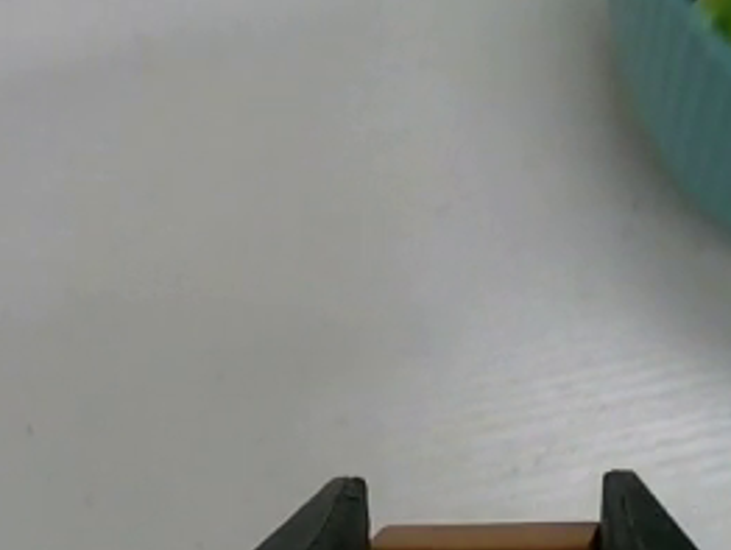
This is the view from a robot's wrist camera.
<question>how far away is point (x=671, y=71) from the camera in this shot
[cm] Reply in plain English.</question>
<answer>The camera sees point (x=671, y=71) at a depth of 22.1 cm.</answer>
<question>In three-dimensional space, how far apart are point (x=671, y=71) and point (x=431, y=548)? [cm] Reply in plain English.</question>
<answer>Point (x=671, y=71) and point (x=431, y=548) sit about 12.6 cm from each other.</answer>
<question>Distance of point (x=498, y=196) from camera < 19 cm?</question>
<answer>No.</answer>
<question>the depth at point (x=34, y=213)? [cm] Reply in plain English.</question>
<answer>In this image, the depth of point (x=34, y=213) is roughly 31.6 cm.</answer>
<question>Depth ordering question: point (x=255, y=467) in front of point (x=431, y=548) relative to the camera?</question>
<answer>No.</answer>
